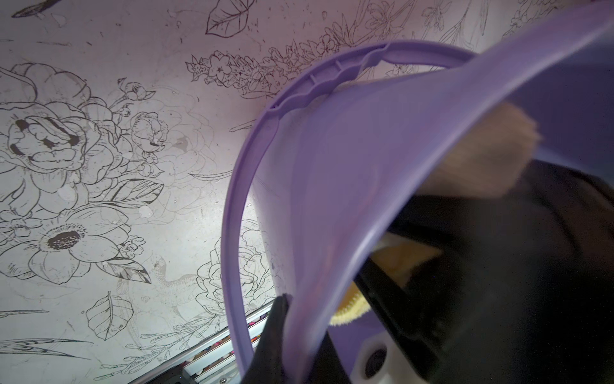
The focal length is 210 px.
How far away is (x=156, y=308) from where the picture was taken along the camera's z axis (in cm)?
24.6

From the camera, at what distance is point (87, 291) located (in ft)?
0.698

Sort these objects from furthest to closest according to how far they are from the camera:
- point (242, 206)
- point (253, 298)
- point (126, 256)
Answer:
point (253, 298) > point (126, 256) > point (242, 206)

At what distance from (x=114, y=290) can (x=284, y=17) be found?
0.305m

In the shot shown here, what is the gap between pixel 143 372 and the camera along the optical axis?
0.872 ft

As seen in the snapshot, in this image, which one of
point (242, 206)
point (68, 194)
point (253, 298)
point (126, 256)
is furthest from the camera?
point (253, 298)

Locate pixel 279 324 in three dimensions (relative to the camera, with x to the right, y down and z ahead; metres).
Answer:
(-0.006, 0.045, 0.076)

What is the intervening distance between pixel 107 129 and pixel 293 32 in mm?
182

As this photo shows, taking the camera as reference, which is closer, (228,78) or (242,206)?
(242,206)

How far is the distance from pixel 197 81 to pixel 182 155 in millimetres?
64

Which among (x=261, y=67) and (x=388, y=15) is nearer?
(x=261, y=67)

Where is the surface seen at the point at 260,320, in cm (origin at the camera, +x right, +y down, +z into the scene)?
(-5.3, 17.8, 31.0)

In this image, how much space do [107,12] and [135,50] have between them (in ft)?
0.083

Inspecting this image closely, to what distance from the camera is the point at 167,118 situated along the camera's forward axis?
0.191 meters

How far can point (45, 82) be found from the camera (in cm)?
15.7

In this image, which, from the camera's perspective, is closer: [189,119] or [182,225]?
[189,119]

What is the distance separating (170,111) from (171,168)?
49mm

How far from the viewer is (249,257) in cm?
26.8

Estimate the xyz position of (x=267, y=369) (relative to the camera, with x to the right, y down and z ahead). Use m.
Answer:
(-0.008, 0.047, 0.060)

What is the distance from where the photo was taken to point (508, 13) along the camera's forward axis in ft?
0.975

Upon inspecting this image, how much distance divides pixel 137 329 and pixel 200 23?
0.998 feet

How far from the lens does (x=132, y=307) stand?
9.23 inches

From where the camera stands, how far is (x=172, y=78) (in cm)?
18.3
